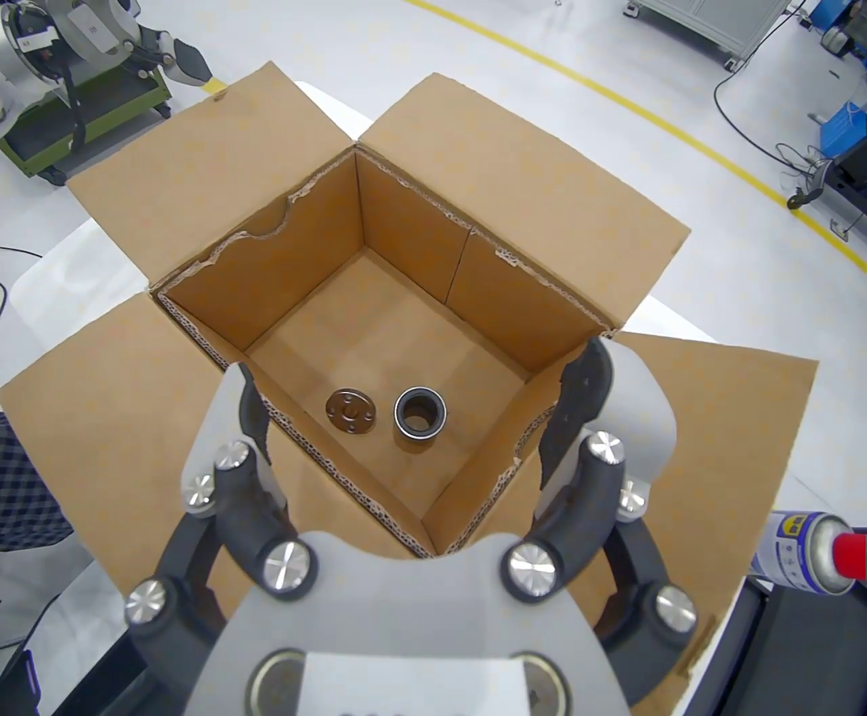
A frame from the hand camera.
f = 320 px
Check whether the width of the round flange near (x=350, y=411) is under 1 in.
no
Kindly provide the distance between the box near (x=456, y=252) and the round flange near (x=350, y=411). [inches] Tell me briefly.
The box near (x=456, y=252) and the round flange near (x=350, y=411) are 8.0 in apart.
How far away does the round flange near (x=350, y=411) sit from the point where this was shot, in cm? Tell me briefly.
The round flange near (x=350, y=411) sits 35.4 cm from the camera.
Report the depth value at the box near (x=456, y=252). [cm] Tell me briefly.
The depth of the box near (x=456, y=252) is 33.4 cm.
